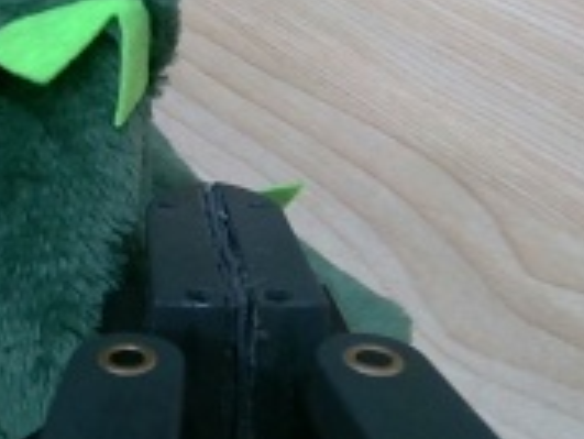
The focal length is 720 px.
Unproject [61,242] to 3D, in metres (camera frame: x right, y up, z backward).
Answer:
(-0.030, -0.003, -0.091)

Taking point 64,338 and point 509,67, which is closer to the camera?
point 64,338

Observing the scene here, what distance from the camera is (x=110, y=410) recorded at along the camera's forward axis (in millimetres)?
61

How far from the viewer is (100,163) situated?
0.313ft

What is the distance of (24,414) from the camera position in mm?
88

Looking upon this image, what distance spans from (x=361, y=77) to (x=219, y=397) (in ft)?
0.498

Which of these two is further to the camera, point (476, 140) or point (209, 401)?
point (476, 140)

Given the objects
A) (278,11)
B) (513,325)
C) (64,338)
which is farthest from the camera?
(278,11)

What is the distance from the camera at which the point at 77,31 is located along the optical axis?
90 mm

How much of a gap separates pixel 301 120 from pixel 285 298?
0.435ft

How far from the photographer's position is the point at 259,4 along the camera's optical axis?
23.6cm

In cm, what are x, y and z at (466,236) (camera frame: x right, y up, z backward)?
(4.1, -0.4, -18.6)

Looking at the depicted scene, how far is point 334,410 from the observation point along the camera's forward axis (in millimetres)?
68

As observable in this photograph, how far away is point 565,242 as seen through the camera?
0.184 m

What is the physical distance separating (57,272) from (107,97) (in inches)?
1.00

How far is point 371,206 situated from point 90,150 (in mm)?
108

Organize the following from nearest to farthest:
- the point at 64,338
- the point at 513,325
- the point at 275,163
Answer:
the point at 64,338
the point at 513,325
the point at 275,163

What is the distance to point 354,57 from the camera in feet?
0.723

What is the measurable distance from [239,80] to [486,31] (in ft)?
0.240

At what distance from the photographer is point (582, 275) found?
0.180 m

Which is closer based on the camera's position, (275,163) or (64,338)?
(64,338)

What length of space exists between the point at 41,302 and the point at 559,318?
124 mm

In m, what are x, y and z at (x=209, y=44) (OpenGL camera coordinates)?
(-0.027, 0.056, -0.227)
